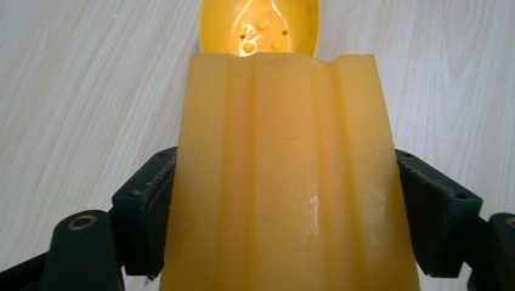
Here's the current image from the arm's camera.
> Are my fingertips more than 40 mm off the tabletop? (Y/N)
Y.
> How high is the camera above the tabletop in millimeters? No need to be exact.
About 198 mm.
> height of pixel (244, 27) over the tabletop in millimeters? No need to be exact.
About 20 mm.
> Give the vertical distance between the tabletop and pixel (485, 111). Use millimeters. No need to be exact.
About 0 mm.
